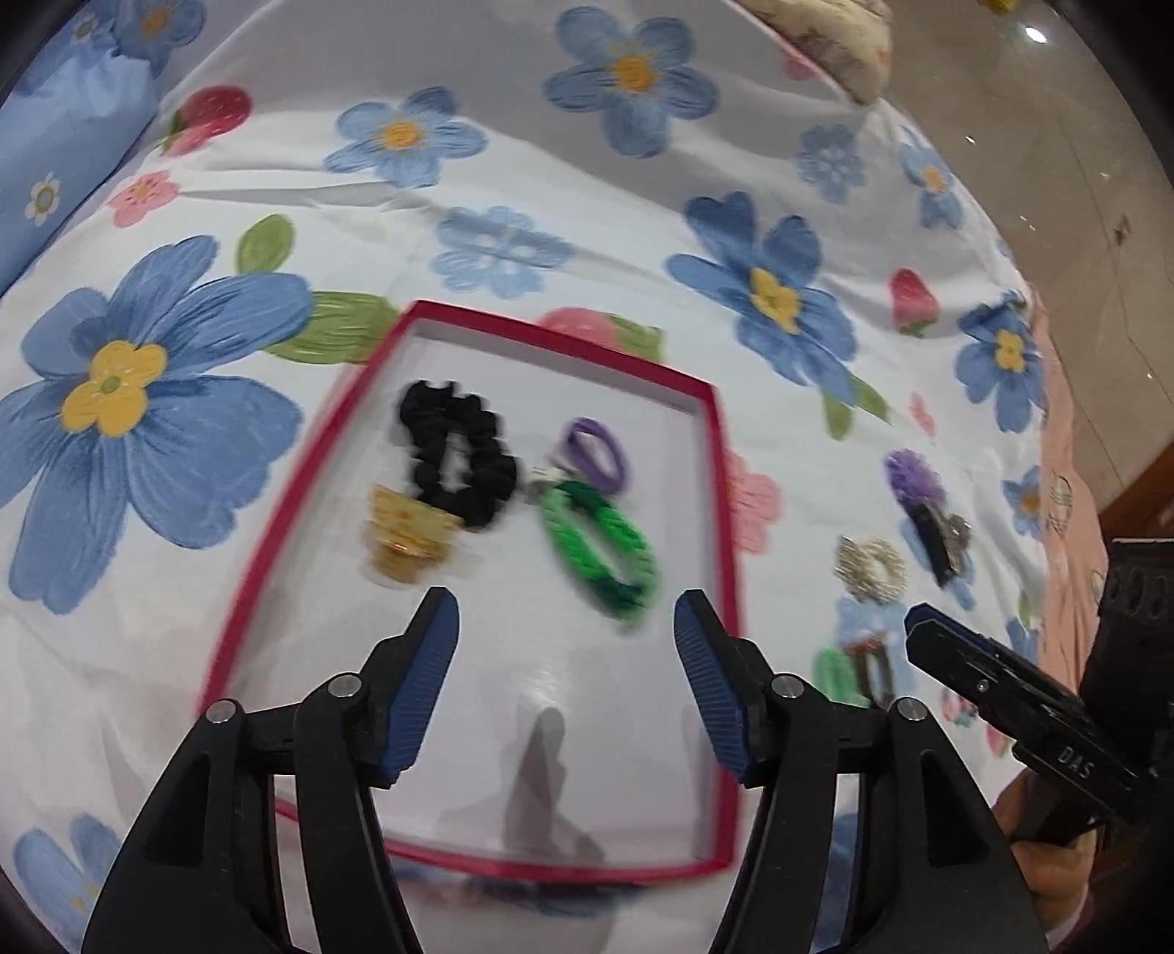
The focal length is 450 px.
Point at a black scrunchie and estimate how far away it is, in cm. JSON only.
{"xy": [430, 412], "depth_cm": 22.8}
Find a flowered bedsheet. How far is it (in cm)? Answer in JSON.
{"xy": [642, 177], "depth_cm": 38.2}
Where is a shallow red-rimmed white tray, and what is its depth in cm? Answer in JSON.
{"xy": [569, 759], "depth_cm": 16.6}
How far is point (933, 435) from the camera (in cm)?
51.1
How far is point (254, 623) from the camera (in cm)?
14.9
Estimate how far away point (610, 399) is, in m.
0.297
